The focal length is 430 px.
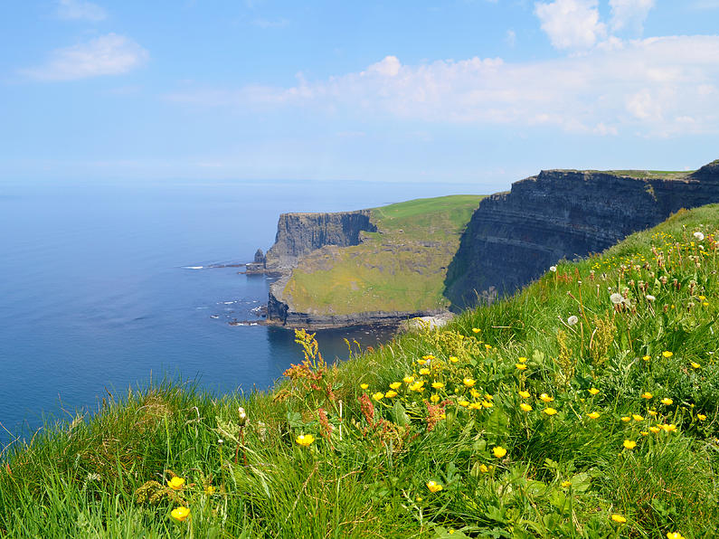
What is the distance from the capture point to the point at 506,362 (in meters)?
4.64

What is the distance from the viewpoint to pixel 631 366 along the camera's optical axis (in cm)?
425

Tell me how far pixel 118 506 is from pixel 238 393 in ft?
7.21

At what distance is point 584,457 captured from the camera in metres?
3.35

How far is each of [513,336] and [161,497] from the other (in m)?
4.65

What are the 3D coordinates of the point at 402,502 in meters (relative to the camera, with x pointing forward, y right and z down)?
(2.88, 0.28, 1.56)

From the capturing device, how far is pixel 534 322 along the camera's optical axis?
6.12m

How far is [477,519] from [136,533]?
2.07 meters

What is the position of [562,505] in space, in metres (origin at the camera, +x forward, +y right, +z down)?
(2.73, 1.28, 1.49)

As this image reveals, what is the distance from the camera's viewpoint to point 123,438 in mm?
3753

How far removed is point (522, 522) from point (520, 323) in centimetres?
386

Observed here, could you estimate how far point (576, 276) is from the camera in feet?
30.1

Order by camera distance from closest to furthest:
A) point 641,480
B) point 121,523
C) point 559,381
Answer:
point 121,523 → point 641,480 → point 559,381

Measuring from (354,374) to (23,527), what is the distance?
11.2ft

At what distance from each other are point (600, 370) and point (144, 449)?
432 centimetres

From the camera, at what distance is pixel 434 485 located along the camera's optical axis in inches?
107

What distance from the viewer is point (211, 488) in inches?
107

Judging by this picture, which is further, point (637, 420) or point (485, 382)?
point (485, 382)

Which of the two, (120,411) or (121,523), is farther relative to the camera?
(120,411)

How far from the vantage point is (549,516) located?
2.64m

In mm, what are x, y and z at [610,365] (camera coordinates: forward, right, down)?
(4233, 2431, 939)

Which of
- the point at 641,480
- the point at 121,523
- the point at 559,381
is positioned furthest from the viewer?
the point at 559,381

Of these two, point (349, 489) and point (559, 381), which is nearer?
point (349, 489)
